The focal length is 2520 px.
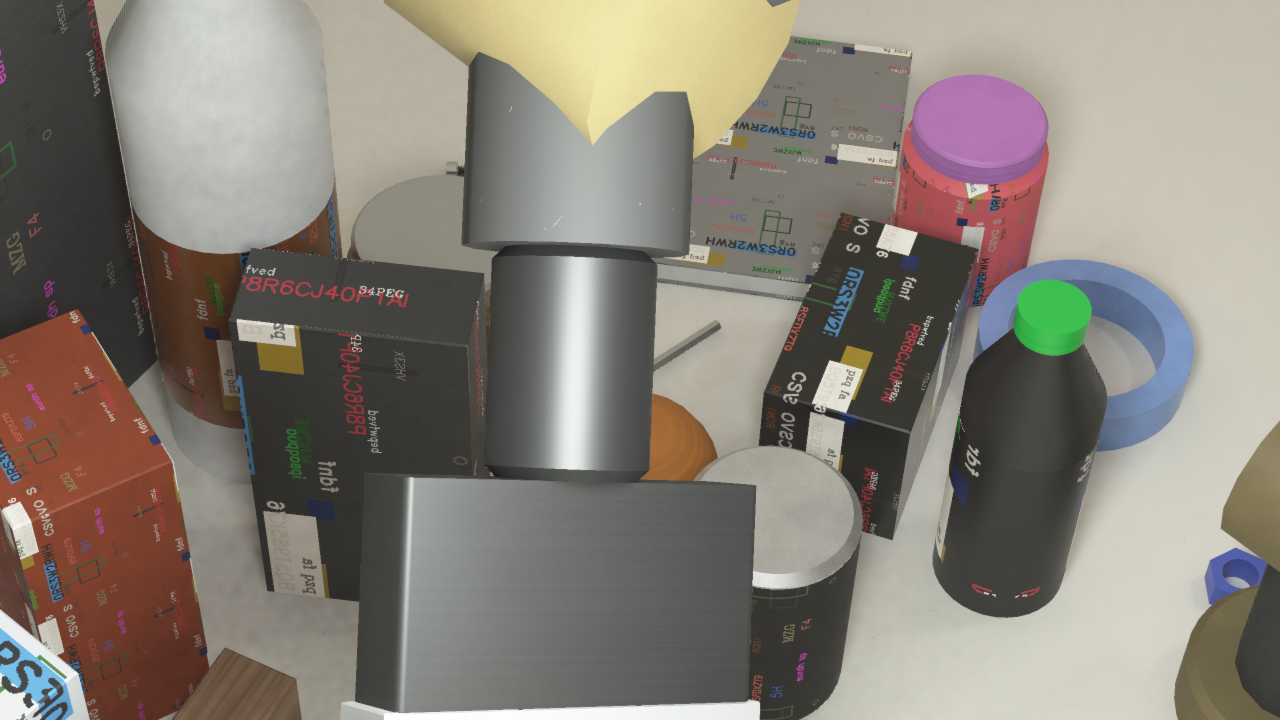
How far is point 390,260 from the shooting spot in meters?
1.13

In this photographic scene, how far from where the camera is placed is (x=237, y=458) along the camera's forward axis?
1161 mm

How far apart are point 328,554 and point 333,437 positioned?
8.2cm

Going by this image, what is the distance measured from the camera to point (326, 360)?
3.308ft

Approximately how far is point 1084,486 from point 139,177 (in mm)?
422

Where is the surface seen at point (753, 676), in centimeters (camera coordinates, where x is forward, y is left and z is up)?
(105.9, -4.8, -13.3)

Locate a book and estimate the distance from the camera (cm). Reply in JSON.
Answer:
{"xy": [795, 170], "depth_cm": 130.1}

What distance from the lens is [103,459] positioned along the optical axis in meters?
0.97

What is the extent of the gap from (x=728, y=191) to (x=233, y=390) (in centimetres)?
29.8

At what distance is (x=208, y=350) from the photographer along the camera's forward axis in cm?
110.7

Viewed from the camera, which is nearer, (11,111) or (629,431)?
(629,431)

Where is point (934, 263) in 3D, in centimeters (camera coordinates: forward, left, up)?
(117.1, -13.7, 4.5)

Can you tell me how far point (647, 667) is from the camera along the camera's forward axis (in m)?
0.63

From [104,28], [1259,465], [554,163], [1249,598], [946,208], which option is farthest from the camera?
[104,28]

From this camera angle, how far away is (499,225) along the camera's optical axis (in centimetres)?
61.4

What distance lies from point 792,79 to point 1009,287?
7.38 inches

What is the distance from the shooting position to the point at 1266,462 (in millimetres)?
982

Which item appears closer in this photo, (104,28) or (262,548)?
(262,548)
